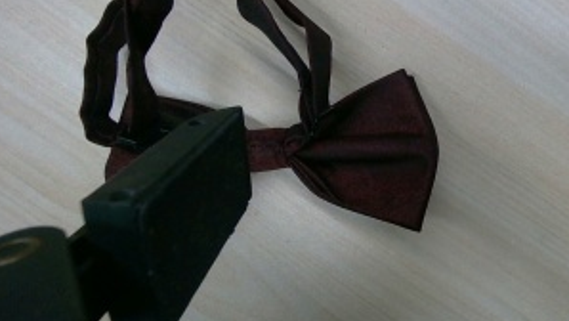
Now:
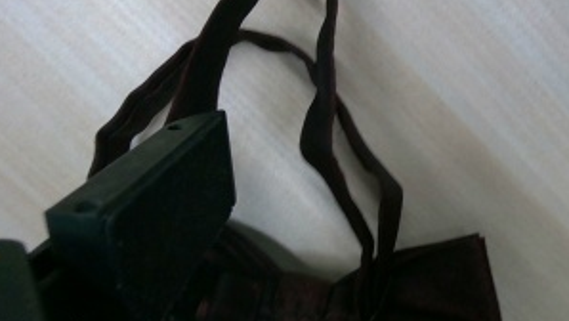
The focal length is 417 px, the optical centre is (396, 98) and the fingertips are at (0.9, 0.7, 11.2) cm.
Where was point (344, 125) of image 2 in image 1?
out of view
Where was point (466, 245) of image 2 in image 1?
[395, 79]
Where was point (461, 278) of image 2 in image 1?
[393, 103]
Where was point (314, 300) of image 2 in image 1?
[274, 135]
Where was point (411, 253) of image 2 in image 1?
[348, 93]
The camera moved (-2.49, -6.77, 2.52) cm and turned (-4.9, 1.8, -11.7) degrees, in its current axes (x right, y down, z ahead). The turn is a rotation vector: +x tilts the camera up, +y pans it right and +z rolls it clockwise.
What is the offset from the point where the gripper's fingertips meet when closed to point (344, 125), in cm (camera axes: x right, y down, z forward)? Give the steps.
In image 1: out of view, so can't triangulate
Depth ≈ 13.5 cm
Right of the camera = (x − centre x) × depth / focal length = (344 − 396) × 13.5 / 417 = -1.7 cm
Down from the camera = (y − centre y) × depth / focal length = (125 − 98) × 13.5 / 417 = 0.9 cm
From the fingertips = (right, down, depth) − fingertips = (-1.7, 0.9, 13.5) − (0.9, 0.7, 11.2) = (-2.6, 0.2, 2.3) cm
Between the fingers? no
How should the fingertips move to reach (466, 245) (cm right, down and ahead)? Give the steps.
In image 1: (395, 79)
Lens distortion: small
Corrected for the turn = (395, 79) rotated by (4.9, -1.8, 11.7) degrees = (389, 42)
Disparity in y = 42 − 245 = -203 px
Pixels from centre = 42 − 98 = -56 px
Depth = (focal length × move down − pixels from centre × move ahead) / disparity = (417 × (-6.77) − (-56) × 2.52) / (-203) = (-2823.09 − (-141.12)) / (-203) = -2681.97 / (-203) = 13.2 cm
Right of the camera = (x − centre x) × depth / focal length = (466 − 396) × 13.2 / 417 = 2.2 cm
Down from the camera = (y − centre y) × depth / focal length = (245 − 98) × 13.2 / 417 = 4.7 cm
From the fingertips = (right, down, depth) − fingertips = (2.2, 4.7, 13.2) − (0.9, 0.7, 11.2) = (1.3, 4.0, 2.0) cm
Between the fingers? no
